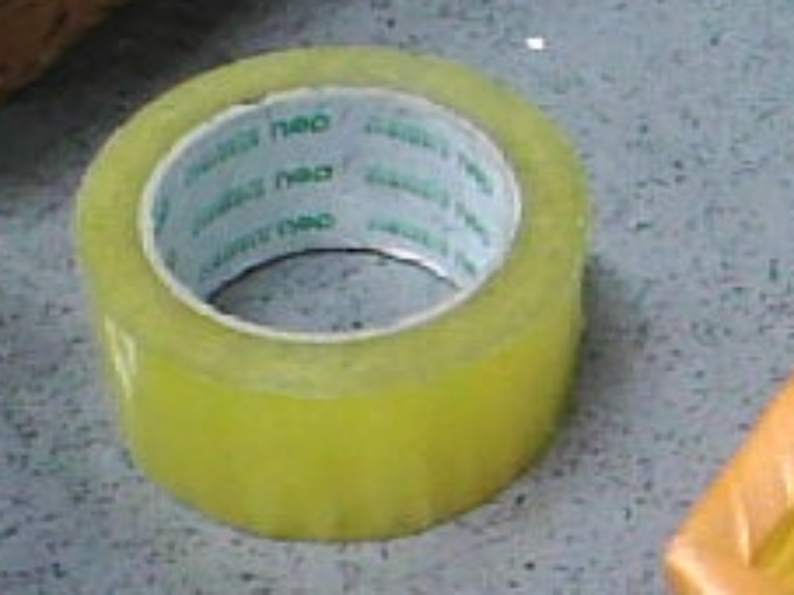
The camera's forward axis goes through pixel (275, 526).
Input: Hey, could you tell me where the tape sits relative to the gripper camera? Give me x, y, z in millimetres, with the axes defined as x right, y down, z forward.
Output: (9, -89, 407)
